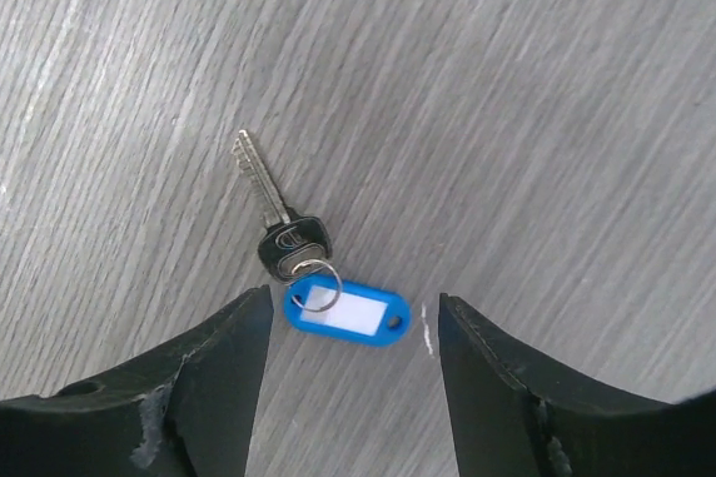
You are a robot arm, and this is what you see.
Could you estimate how far the silver key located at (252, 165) is from the gripper's fingertips in each direction? Please give signed x, y, z in cm, where the axes are x right, y down, z forward.
(-3.2, -4.3, 0.6)

The blue tag's position minus the fingertip position, in camera axes x right, y down, z forward, units of cm: what is it?
(0.6, 0.8, 3.0)

